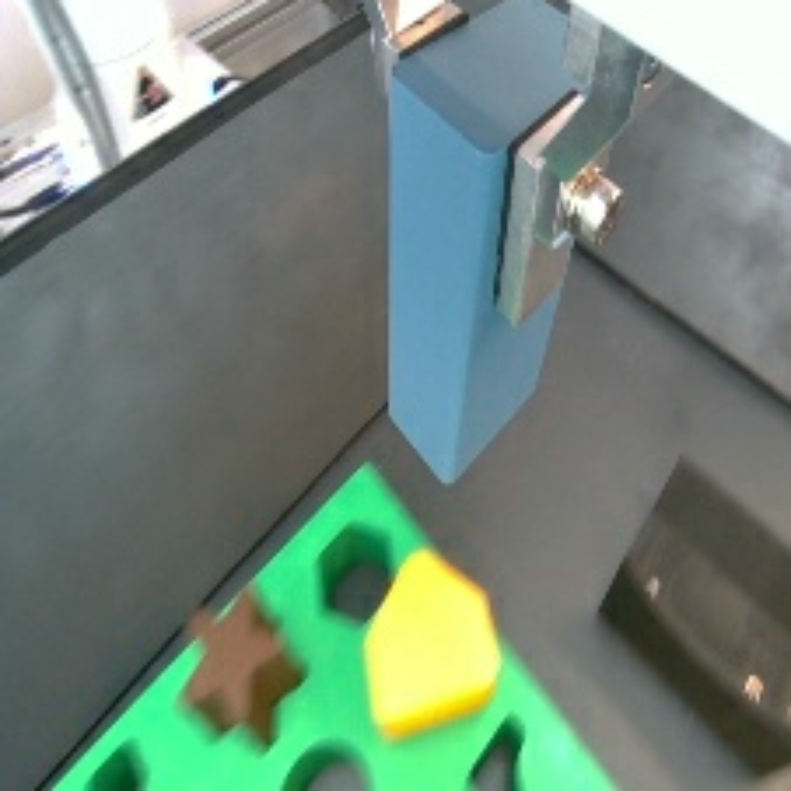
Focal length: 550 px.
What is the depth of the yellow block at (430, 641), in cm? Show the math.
Real size ≈ 6.8 cm
Endpoints: (367, 650), (495, 632)
Size in the image = √((495 - 367)² + (650 - 632)²) = 129 px
Depth = focal length × real size / size in the image = 550 × 6.8 / 129 = 29.0 cm
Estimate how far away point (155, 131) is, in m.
0.513
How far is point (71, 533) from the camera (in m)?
0.348
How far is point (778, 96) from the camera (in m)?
0.065
